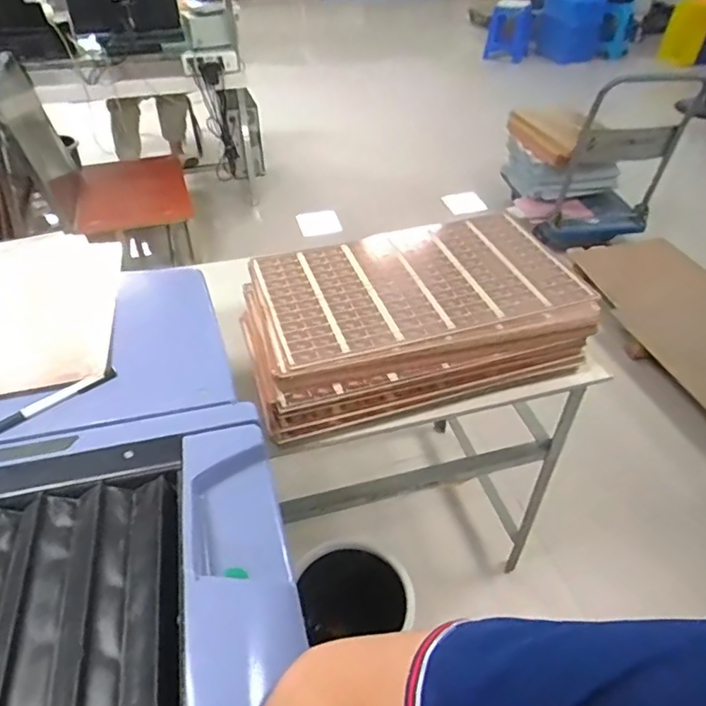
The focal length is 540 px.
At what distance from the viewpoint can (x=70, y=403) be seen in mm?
560

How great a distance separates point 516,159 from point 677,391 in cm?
130.9

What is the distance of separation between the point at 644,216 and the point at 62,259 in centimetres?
251.0

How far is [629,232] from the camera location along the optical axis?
2498 mm

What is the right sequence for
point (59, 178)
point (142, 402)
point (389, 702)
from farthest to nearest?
point (59, 178) > point (142, 402) > point (389, 702)

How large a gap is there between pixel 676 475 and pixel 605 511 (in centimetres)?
22.6

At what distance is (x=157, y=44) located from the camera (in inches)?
93.91

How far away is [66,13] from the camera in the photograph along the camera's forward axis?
2.11 meters

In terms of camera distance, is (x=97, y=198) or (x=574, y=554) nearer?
(x=574, y=554)

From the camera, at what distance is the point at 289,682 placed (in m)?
0.34

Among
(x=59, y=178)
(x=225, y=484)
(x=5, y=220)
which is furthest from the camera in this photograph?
(x=59, y=178)

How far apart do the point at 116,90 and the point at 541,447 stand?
2.25 m

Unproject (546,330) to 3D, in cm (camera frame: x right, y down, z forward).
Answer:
(30.2, -3.6, 84.5)

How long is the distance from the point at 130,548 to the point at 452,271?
65.7 cm

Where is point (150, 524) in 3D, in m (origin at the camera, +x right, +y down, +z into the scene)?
(-0.182, 0.154, 0.487)

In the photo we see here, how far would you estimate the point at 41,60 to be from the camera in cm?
216.2

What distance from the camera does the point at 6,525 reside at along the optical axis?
477mm

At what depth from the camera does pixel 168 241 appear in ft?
7.92

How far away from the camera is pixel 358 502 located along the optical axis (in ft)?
3.28

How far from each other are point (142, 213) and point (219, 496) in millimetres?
2148

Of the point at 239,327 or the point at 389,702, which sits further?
the point at 239,327

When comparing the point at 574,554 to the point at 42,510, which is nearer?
the point at 42,510

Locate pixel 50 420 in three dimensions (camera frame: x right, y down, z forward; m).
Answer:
(-0.304, 0.068, 0.544)
